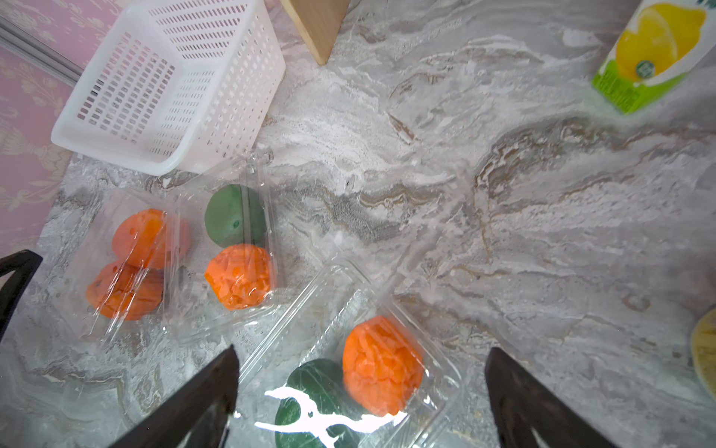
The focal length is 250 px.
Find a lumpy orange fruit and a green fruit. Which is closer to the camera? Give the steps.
Lumpy orange fruit: at (381, 358), depth ≈ 18.7 cm
Green fruit: at (229, 229), depth ≈ 27.4 cm
Compare the depths: 18.7 < 27.4
Closer to the camera: lumpy orange fruit
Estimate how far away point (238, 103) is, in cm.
31.1
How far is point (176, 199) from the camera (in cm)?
41.0
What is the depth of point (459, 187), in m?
0.25
